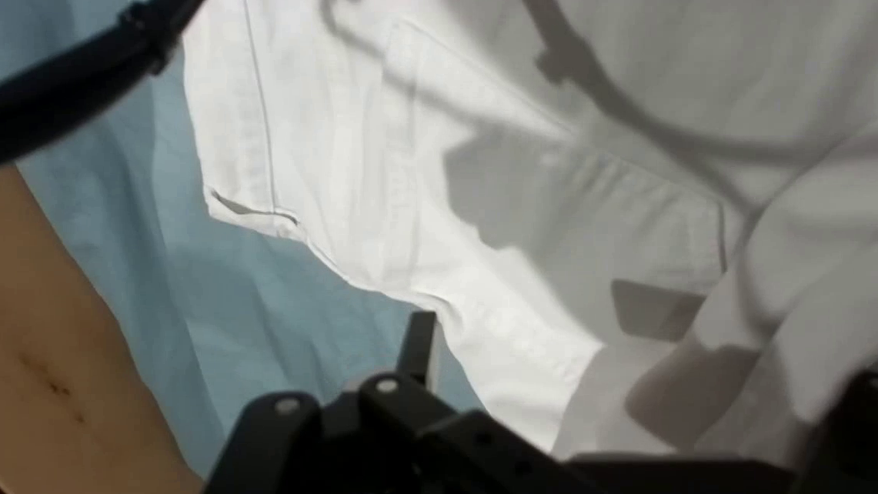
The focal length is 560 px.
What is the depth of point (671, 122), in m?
0.209
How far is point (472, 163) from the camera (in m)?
0.251
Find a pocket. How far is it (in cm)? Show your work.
Pixel: (575, 224)
Edges: (381, 106), (686, 295)
Apparent size = √((686 - 381)² + (295 - 106)²) = 359 px
Real size ≈ 15.6 cm
Distance = focal length × real size / apparent size = 560 × 15.6 / 359 = 24.3 cm
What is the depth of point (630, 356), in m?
0.276
